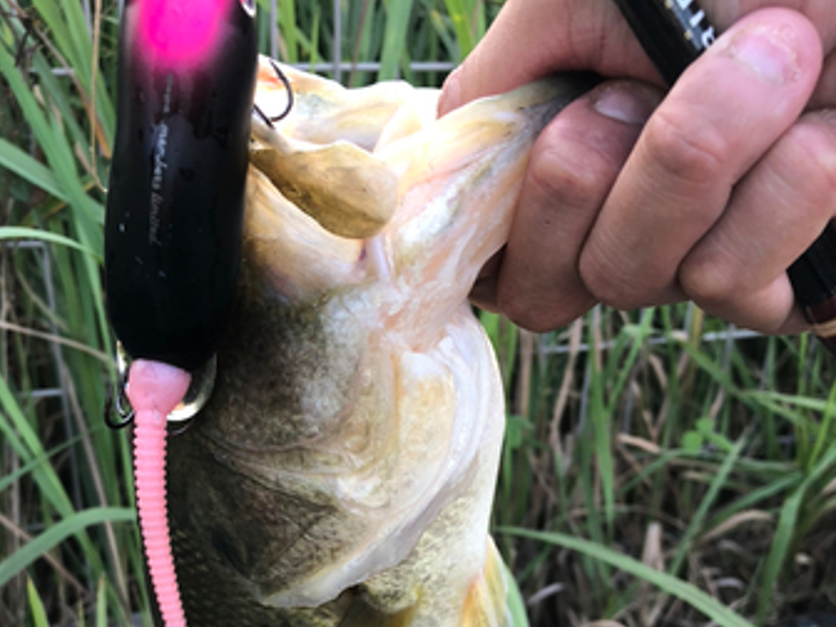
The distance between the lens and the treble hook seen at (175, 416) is 0.36 m.
